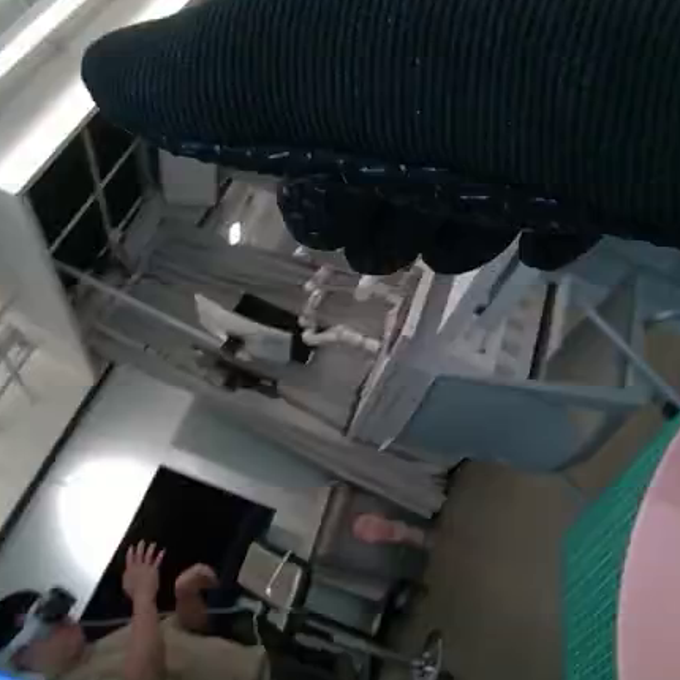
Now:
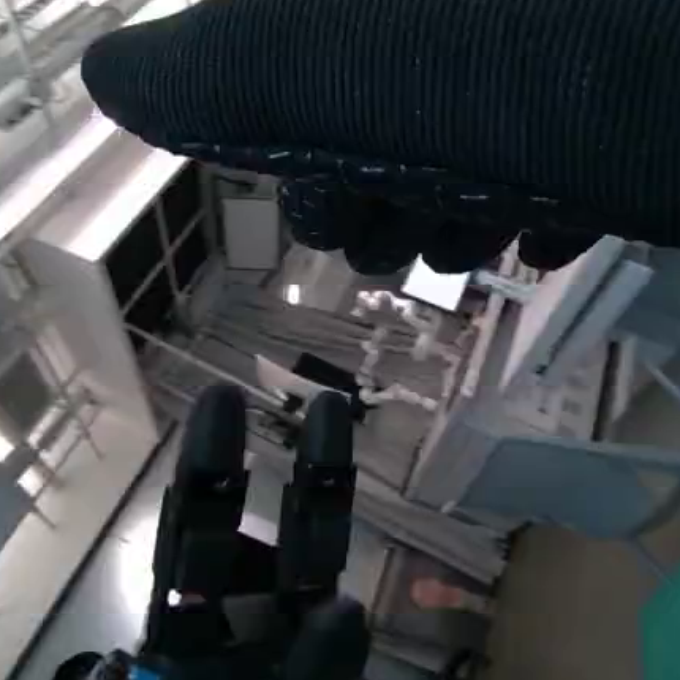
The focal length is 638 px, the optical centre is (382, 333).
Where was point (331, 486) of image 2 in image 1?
moved
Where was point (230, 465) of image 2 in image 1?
moved
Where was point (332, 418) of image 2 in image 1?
moved
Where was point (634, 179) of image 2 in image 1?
on the gripper
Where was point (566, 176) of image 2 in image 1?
on the gripper
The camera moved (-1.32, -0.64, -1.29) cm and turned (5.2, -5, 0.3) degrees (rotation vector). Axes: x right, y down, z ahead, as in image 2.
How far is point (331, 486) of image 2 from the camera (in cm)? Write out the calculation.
Match in image 1: it moved, so can't triangulate
Estimated depth ≈ 23.5 cm
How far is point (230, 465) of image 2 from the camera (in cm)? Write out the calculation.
Match in image 1: it moved, so can't triangulate
Estimated depth ≈ 22.5 cm
